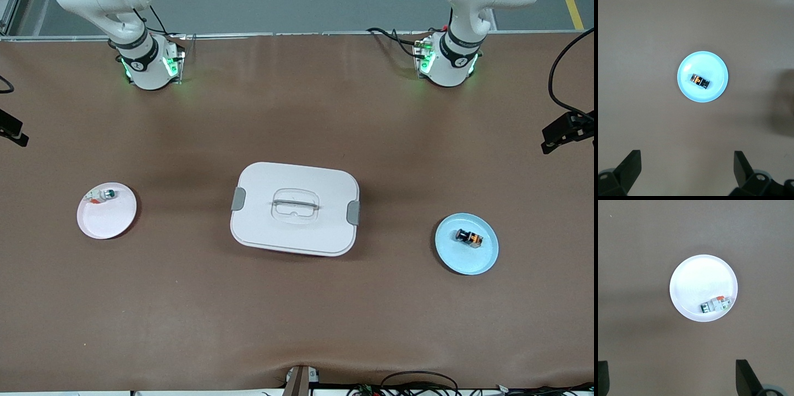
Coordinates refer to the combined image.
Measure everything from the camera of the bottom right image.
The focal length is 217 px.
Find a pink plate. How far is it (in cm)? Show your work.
Pixel: (694, 276)
Edges: (669, 288), (737, 288)
Size in pixels = 737 − 669 = 68 px
Physical size ≈ 18.6 cm
Depth = focal length × physical size / size in pixels = 217 × 18.6 / 68 = 59.4 cm
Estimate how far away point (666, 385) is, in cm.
64.4
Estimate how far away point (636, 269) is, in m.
0.602
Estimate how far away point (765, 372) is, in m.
0.630
